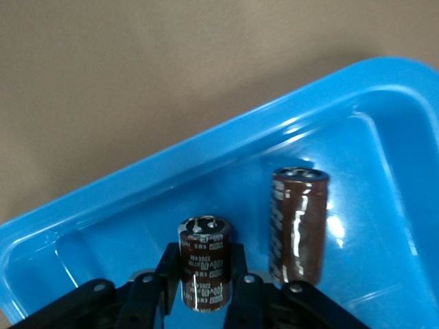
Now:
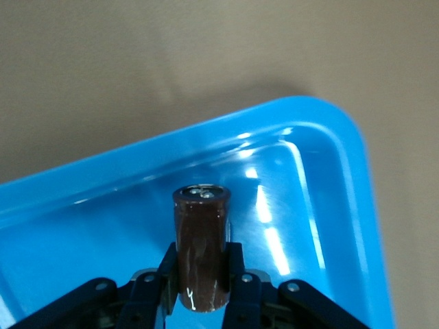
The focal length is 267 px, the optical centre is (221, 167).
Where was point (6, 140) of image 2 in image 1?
[91, 147]
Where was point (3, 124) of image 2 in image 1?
[88, 132]
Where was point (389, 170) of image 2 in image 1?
out of view
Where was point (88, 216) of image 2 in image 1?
[166, 208]
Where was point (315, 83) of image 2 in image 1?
[383, 44]
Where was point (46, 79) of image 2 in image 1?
[118, 86]
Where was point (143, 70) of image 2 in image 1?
[202, 63]
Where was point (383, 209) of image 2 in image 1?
out of view
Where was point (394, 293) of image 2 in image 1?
out of view
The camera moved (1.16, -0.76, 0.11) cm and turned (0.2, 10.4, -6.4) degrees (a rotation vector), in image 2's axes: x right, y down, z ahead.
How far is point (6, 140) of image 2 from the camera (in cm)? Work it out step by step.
In image 1: (91, 147)
Lens distortion: small
Corrected for the turn = (91, 147) rotated by (-0.2, -10.4, 6.4) degrees = (28, 127)
Disparity in x = 28 − 6 = 22 px
Pixels from centre = 28 − 221 = -193 px
Depth = (focal length × move right − pixels from centre × move ahead) ÷ disparity = (267 × 1.16 − (-193) × 0.11) ÷ 22 = (309.72 − (-21.23)) ÷ 22 = 330.95 ÷ 22 = 15.0 cm
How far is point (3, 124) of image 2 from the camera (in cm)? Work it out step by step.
In image 1: (88, 132)
Lens distortion: small
Corrected for the turn = (88, 132) rotated by (-0.2, -10.4, 6.4) degrees = (26, 110)
Disparity in x = 26 − 3 = 23 px
Pixels from centre = 26 − 221 = -195 px
Depth = (focal length × move right − pixels from centre × move ahead) ÷ disparity = (267 × 1.16 − (-195) × 0.11) ÷ 23 = (309.72 − (-21.45)) ÷ 23 = 331.17 ÷ 23 = 14.4 cm
